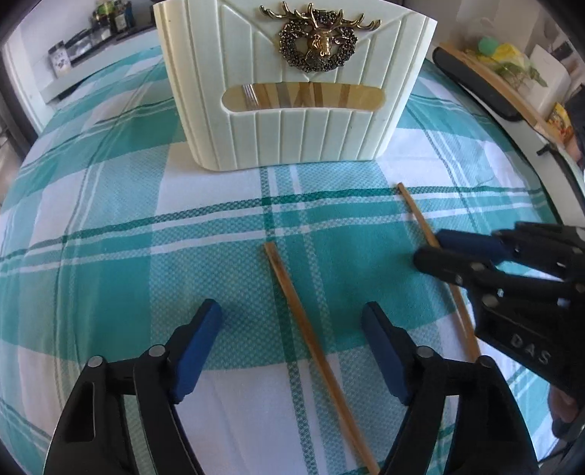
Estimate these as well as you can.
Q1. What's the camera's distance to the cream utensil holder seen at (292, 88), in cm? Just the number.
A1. 11.0

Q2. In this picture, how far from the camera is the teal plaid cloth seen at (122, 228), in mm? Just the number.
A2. 132

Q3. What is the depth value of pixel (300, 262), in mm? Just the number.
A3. 131

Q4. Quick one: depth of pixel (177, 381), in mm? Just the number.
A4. 59

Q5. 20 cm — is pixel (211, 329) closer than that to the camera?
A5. Yep.

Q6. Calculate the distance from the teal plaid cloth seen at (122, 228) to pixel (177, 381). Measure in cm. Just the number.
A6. 12.2

